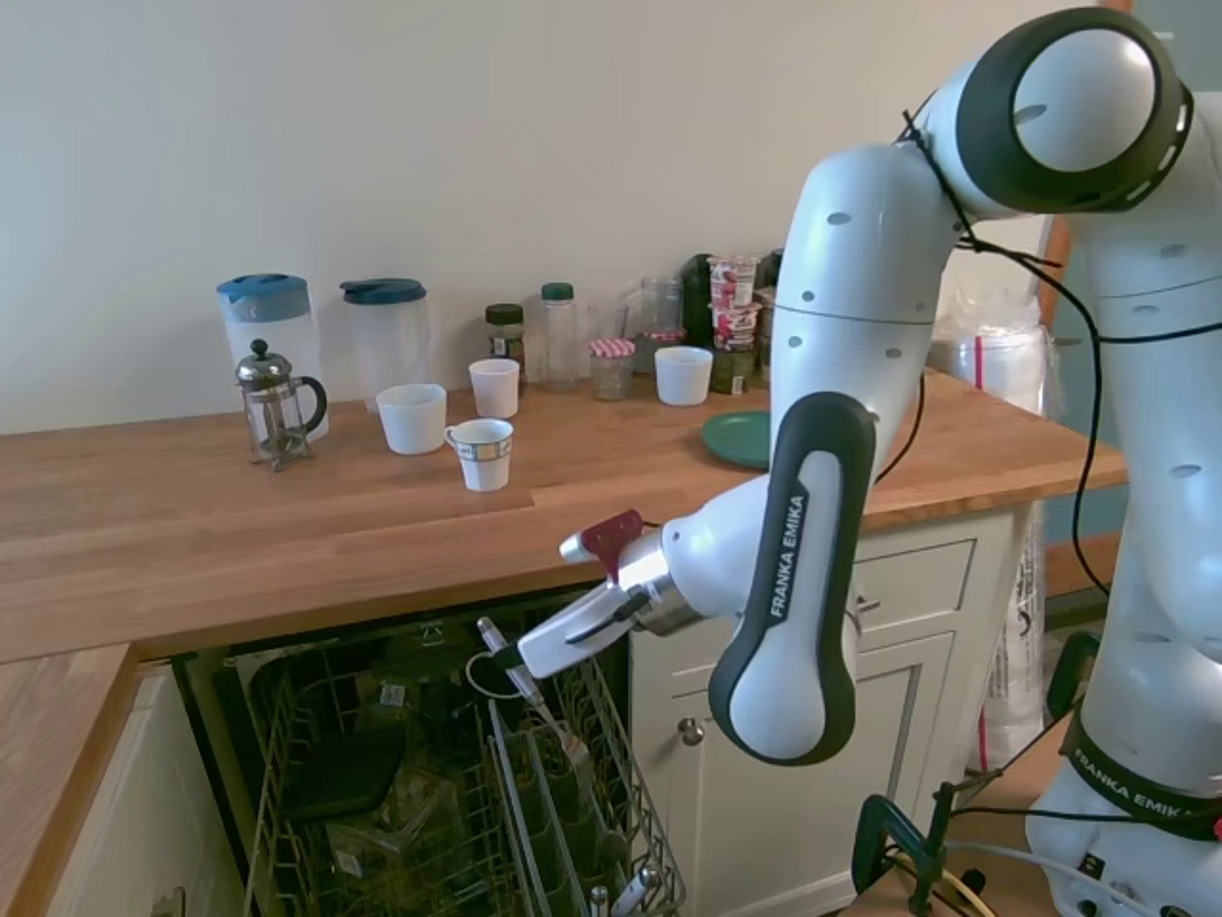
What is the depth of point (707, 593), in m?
0.60
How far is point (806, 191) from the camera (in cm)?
50.4
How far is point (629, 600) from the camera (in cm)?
59.7
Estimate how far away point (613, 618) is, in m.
0.57
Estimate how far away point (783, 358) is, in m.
0.52
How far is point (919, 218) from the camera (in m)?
0.48
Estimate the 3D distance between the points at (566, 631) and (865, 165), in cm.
38.5
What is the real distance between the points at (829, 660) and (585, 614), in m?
0.18
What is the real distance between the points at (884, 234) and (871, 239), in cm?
0.9
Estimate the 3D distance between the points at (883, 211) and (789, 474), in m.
0.17
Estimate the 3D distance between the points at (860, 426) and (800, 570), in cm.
9.9
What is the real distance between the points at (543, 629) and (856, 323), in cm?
31.9
